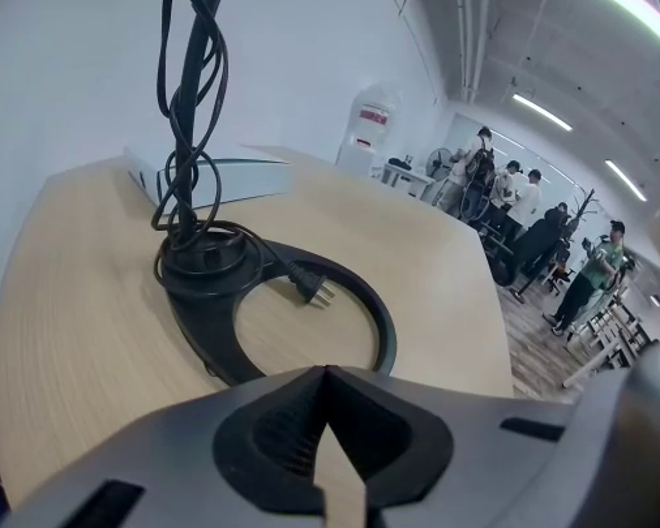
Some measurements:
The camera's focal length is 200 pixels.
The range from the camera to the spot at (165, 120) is 0.451 m.
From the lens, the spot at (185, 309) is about 0.112 m away.
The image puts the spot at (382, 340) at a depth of 0.156 m.
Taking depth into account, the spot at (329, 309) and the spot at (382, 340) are 0.053 m apart.
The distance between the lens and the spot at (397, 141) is 2.173 m.
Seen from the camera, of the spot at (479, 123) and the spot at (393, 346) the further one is the spot at (479, 123).
